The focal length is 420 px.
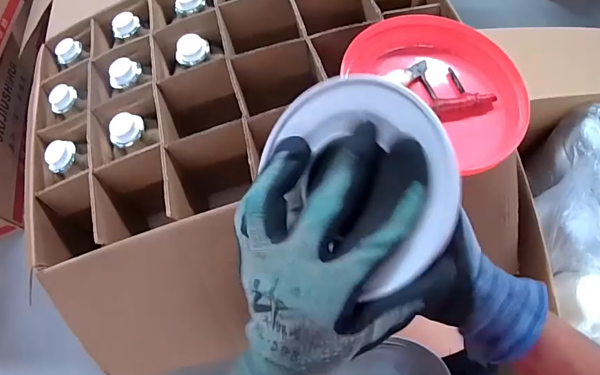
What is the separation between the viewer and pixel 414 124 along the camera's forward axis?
0.21 meters

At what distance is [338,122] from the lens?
0.24 meters

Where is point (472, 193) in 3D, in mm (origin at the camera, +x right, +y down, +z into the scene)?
(221, 1, 513)

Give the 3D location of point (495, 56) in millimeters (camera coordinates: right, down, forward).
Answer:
(254, -180, 494)

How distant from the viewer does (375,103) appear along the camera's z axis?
0.23m

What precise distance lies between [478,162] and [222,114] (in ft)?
1.18

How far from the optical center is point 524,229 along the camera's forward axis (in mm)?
547

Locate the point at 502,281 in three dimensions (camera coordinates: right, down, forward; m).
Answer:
(0.126, 0.053, 0.234)

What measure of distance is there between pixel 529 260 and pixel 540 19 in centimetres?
104.8

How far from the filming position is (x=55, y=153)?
55.6 centimetres

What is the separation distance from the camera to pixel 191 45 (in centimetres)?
60.1

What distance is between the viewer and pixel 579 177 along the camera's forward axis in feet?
1.80

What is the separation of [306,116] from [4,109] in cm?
116.9

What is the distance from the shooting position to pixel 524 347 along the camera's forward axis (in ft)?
0.75

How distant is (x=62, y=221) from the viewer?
591 millimetres
